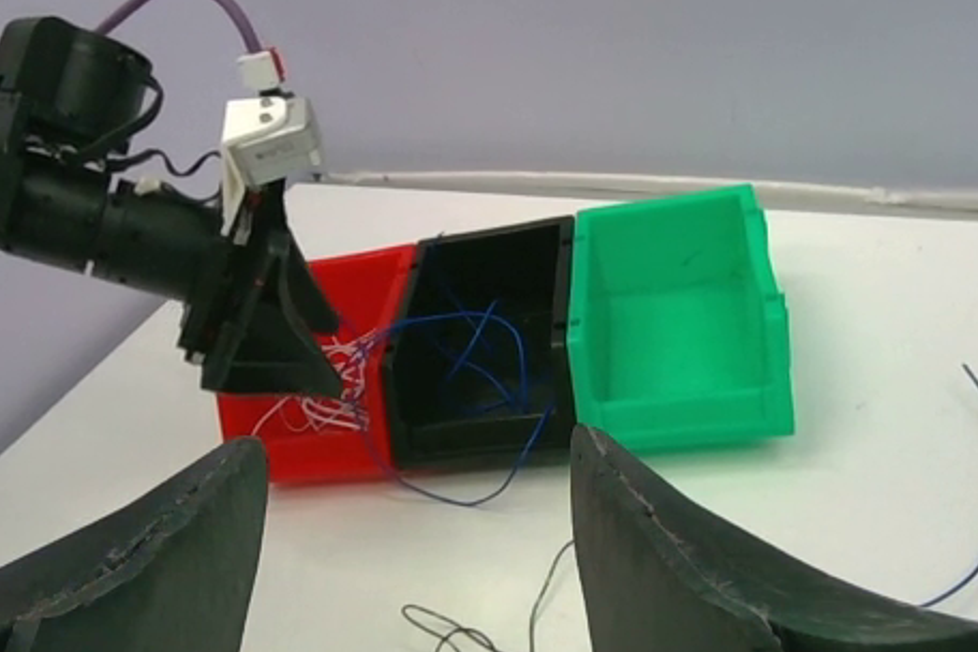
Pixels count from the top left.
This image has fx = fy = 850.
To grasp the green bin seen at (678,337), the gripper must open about 4.6 inches.
